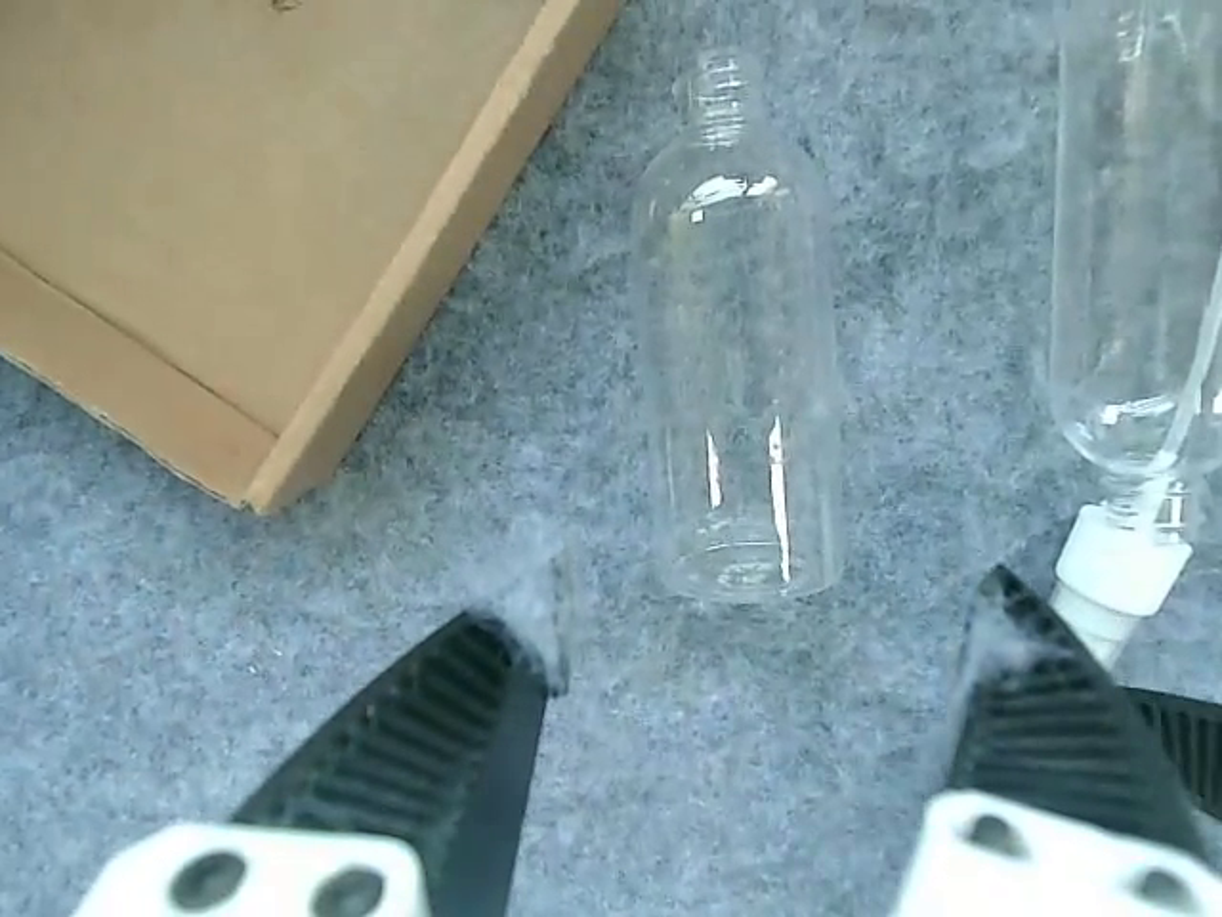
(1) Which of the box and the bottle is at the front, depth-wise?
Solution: box
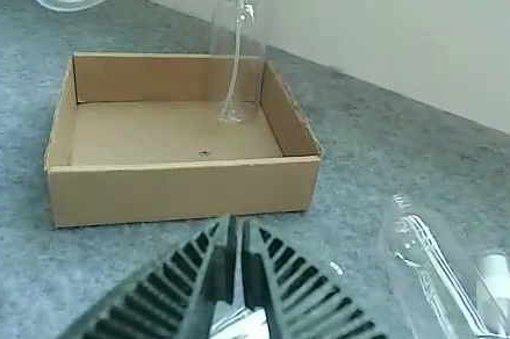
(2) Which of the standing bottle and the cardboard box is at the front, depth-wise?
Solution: cardboard box
